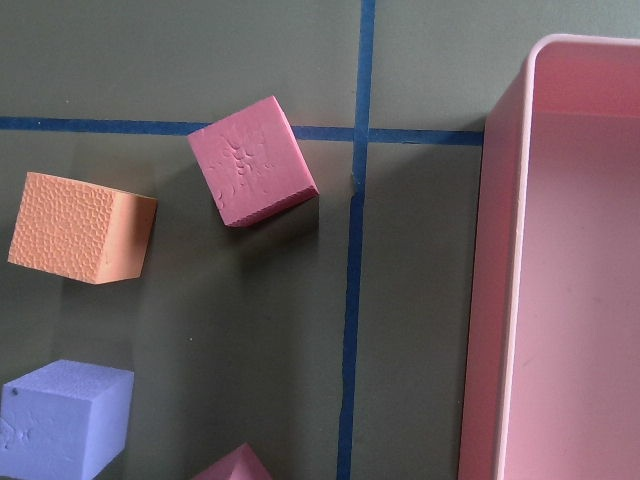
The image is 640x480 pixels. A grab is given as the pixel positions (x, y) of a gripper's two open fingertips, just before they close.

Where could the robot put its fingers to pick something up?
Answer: [[85, 287], [121, 174]]

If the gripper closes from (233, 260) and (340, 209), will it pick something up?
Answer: No

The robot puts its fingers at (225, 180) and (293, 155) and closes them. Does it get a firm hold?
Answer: No

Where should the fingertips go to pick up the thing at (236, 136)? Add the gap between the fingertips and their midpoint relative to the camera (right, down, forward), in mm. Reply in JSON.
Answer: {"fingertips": [[205, 192], [314, 143]], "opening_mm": 82, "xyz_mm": [-42, -48, 313]}

